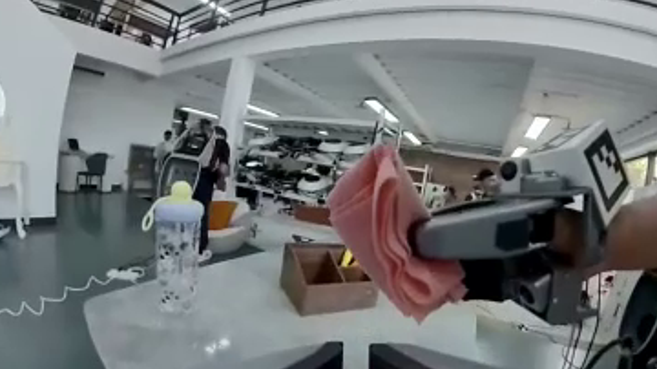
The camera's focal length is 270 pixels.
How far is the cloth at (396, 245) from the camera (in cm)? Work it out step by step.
True size ≈ 10.4 cm
Opposite edges: (352, 166), (433, 311)
Apparent size = √((433 - 352)² + (311 - 166)²) = 166 px
Distance = focal length × true size / apparent size = 270 × 10.4 / 166 = 16.9 cm
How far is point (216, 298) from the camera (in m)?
0.535
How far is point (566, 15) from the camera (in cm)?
157.5
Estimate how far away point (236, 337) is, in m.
0.429
